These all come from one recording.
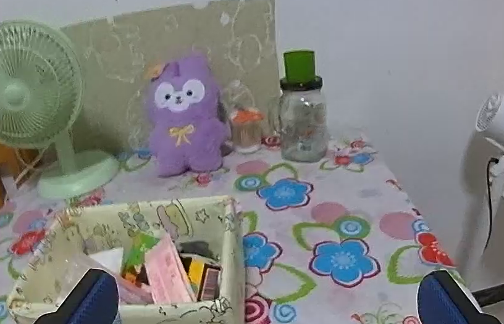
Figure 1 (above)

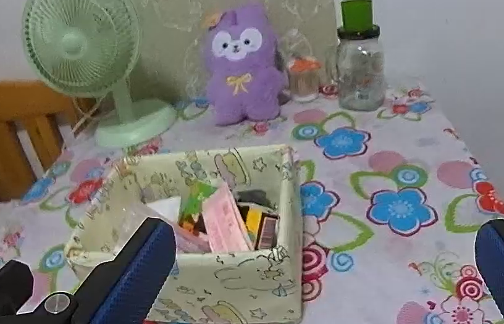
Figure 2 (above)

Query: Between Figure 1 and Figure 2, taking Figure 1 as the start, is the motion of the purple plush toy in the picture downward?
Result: no
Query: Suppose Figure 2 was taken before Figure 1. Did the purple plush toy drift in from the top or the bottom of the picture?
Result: the top
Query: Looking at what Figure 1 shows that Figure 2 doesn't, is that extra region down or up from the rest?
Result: up
